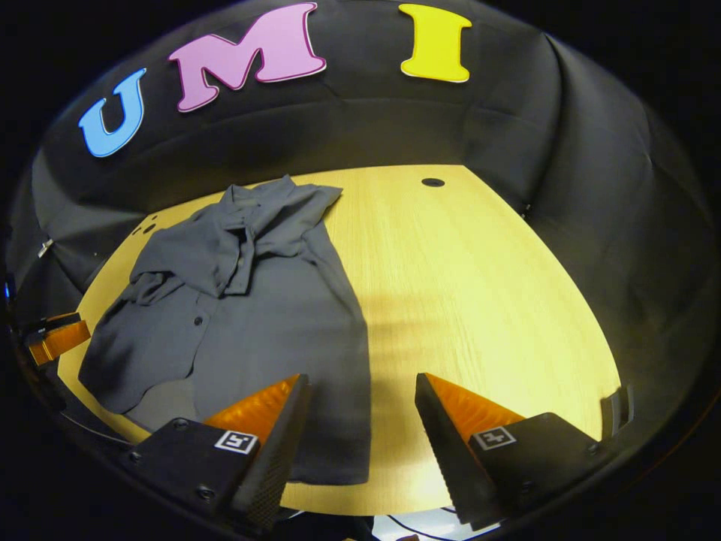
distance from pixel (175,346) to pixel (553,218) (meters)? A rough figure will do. I get 0.89 m.
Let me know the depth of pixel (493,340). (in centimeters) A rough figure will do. It's 23 cm away.
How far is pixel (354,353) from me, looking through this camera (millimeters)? It's 233 mm away.
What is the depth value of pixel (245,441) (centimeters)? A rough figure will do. It's 6 cm away.
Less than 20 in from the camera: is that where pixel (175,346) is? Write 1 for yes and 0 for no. 1
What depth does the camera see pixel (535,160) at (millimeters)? About 493 mm from the camera.
